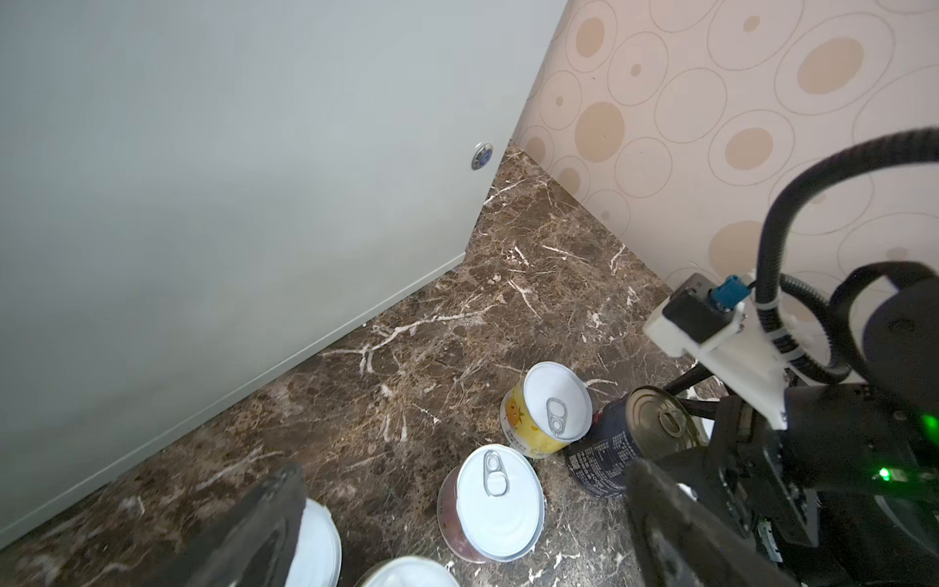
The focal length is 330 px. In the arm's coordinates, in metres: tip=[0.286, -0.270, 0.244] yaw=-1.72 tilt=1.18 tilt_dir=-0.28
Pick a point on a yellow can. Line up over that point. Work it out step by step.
Yellow can: at (547, 410)
Spot straight below the gripper: (377, 551)
Gap right in the picture ≈ 0.141 m
Gap up in the picture ≈ 0.101 m
Picture right, in the arm's axes = (cos(yaw), sin(yaw)) = (cos(-1.72), sin(-1.72)) = (-0.149, -0.989)
Picture up, in the arm's axes = (-sin(yaw), cos(yaw)) = (0.989, -0.149)
Move = gap right · picture right + gap up · picture up = 0.141 · (-0.149, -0.989) + 0.101 · (0.989, -0.149) = (0.079, -0.154) m
Goal = tip + move = (0.286, -0.270) + (0.079, -0.154) = (0.365, -0.424) m
Distance to move = √(0.079² + (-0.154)²) = 0.173 m
Lined up already (within 0.02 m)? 0.173 ≥ 0.02, so no
